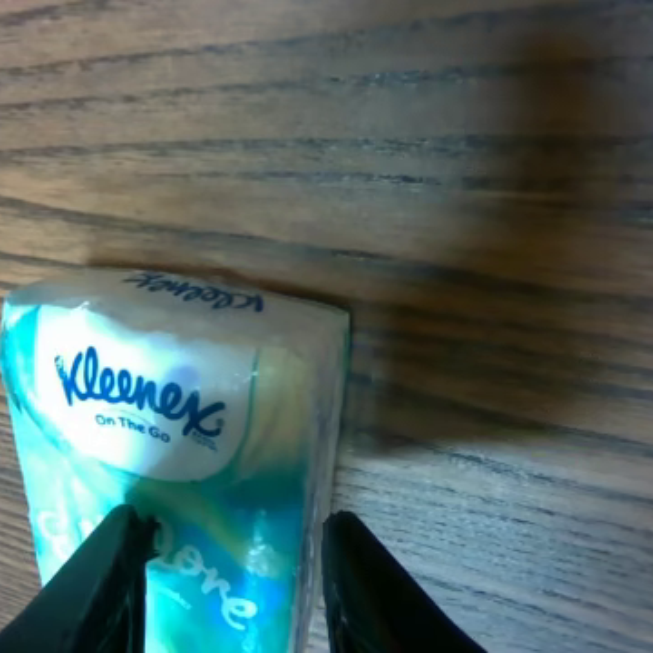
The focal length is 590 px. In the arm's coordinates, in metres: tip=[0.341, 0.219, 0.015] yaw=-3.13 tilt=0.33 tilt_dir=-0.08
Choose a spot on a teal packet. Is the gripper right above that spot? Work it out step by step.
Teal packet: at (173, 372)
Spot straight below the gripper: (249, 539)
Error right in the image ≈ -0.011 m
Error up in the image ≈ 0.030 m
Image right, in the arm's axes = (cos(yaw), sin(yaw)) = (cos(-3.13), sin(-3.13)) = (-1.000, -0.012)
Image up, in the arm's axes = (-sin(yaw), cos(yaw)) = (0.012, -1.000)
Move = error right · image right + error up · image up = -0.011 · (-1.000, -0.012) + 0.030 · (0.012, -1.000) = (0.011, -0.030) m
Goal = tip + move = (0.341, 0.219) + (0.011, -0.030) = (0.352, 0.189) m
Distance to move = √(0.011² + (-0.030)²) = 0.032 m
Lined up (within 0.02 m)? 0.032 ≥ 0.02, so no
